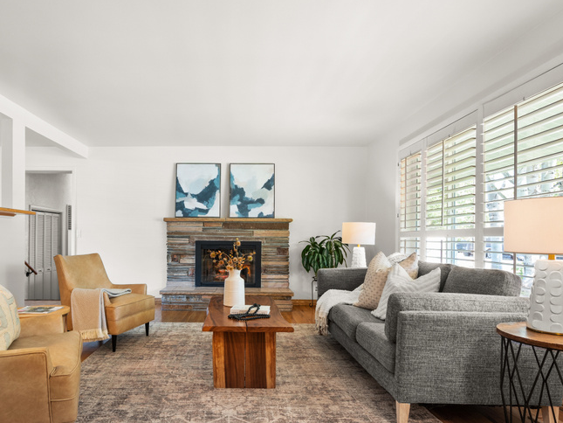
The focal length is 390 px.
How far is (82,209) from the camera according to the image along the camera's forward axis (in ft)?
20.1

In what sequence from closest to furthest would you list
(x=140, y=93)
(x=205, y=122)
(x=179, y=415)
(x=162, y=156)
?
1. (x=179, y=415)
2. (x=140, y=93)
3. (x=205, y=122)
4. (x=162, y=156)

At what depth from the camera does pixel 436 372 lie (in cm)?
220

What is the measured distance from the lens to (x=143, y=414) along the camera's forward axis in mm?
2143

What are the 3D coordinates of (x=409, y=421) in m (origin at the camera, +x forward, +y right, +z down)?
(2.33, 0.73, 1.22)

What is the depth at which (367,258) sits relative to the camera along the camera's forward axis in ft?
20.8

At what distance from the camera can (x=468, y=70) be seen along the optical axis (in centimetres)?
392

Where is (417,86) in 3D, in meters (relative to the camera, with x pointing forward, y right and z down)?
(4.27, 1.32, -1.22)

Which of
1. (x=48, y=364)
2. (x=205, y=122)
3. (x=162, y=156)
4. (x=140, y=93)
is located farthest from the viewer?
(x=162, y=156)

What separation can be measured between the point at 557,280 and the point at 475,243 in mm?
1807

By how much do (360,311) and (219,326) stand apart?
1.40 metres

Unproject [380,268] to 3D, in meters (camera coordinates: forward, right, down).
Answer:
(3.64, 0.85, 0.52)

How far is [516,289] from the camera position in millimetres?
2739

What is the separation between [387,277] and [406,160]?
229 cm

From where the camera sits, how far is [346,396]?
2.61 metres

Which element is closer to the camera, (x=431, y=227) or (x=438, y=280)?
(x=438, y=280)

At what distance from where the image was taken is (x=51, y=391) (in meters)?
1.60

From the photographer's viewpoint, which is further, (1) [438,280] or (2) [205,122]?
(2) [205,122]

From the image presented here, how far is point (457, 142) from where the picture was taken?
13.6 ft

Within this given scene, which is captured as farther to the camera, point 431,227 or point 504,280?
point 431,227

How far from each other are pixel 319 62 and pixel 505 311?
2372mm

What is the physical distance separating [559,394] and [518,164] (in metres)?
1.67

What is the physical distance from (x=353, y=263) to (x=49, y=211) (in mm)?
5523
